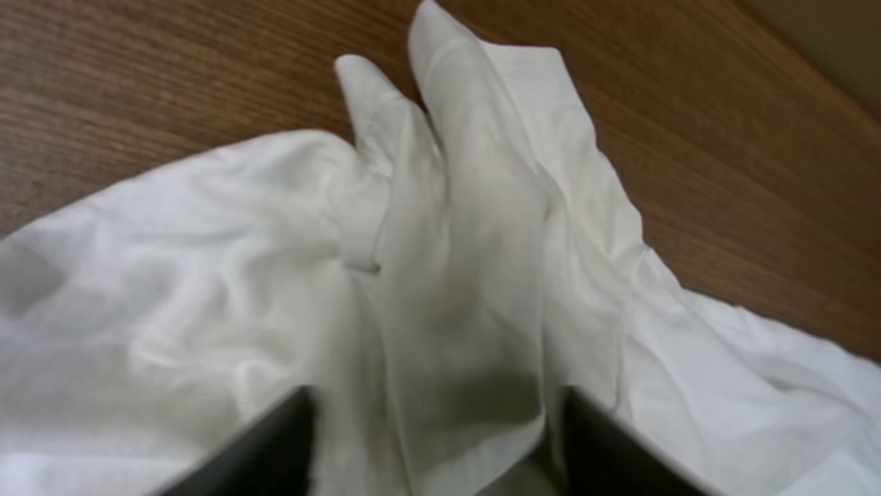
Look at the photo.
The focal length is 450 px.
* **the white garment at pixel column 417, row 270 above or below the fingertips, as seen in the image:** above
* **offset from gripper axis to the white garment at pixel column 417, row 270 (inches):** left 0.2, up 0.9
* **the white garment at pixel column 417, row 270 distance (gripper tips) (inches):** 1.2
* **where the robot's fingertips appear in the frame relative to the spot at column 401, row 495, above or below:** above
